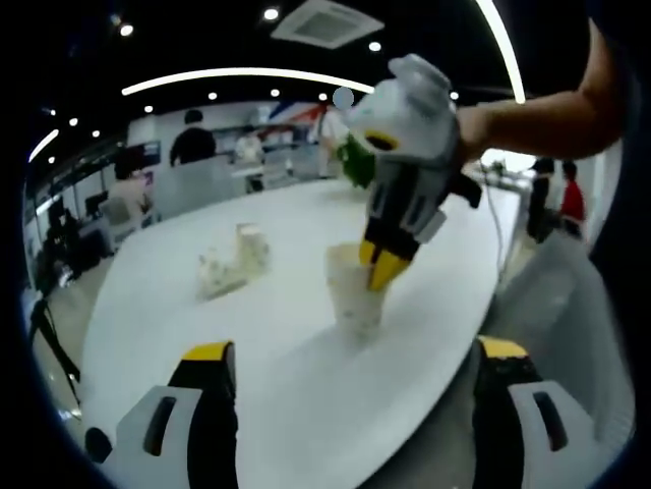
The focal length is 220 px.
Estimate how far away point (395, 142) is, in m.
0.131
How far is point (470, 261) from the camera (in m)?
0.427
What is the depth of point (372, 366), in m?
0.220
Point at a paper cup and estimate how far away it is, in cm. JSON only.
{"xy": [358, 305], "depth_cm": 21.6}
